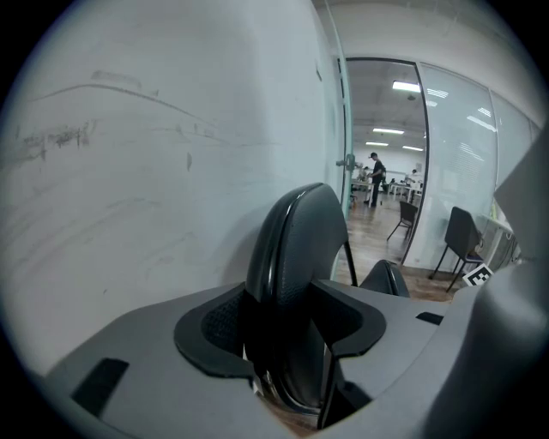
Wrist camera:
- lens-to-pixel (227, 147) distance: 0.124m
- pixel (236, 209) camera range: 0.153m
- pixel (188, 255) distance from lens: 0.103m
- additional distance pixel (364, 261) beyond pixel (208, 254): 1.216m
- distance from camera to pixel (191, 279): 0.107m
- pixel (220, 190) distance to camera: 0.128m
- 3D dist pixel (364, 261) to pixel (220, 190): 1.738m
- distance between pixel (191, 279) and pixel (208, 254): 0.031m
